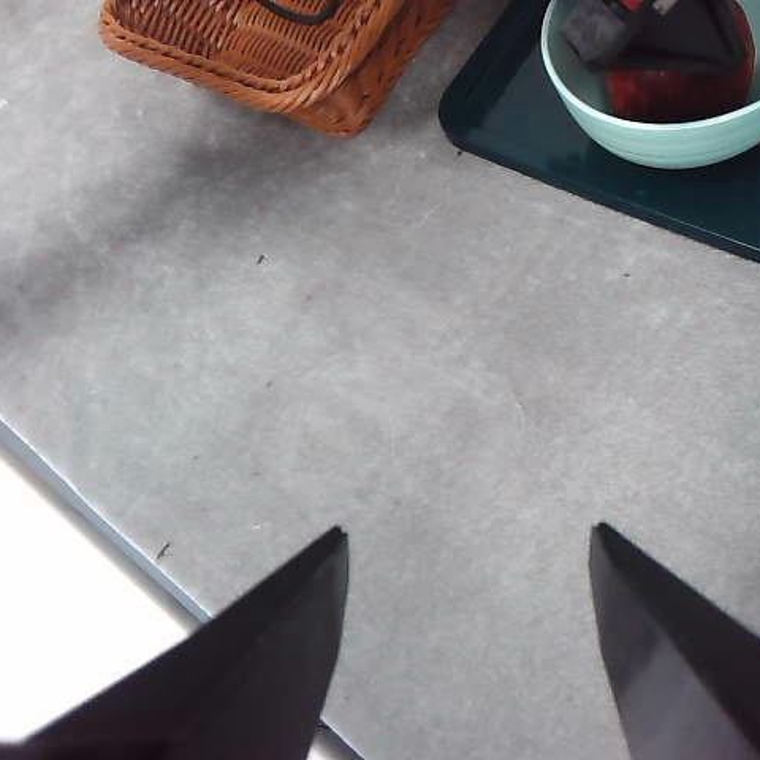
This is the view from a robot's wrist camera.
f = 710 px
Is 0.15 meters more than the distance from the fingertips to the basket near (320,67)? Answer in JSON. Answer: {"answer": false}
